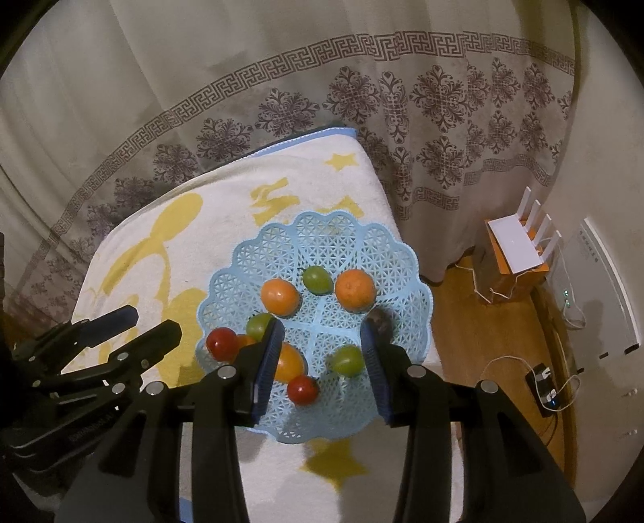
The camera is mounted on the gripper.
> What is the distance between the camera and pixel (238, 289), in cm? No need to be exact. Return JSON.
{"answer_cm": 26}
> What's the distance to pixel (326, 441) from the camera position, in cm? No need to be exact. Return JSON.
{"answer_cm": 18}
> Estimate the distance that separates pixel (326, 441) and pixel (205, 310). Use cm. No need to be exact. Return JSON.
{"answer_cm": 17}
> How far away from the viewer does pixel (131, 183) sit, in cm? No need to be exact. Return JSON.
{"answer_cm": 51}
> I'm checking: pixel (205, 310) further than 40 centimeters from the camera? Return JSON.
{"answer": false}
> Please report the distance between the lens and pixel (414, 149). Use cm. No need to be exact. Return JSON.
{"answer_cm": 47}
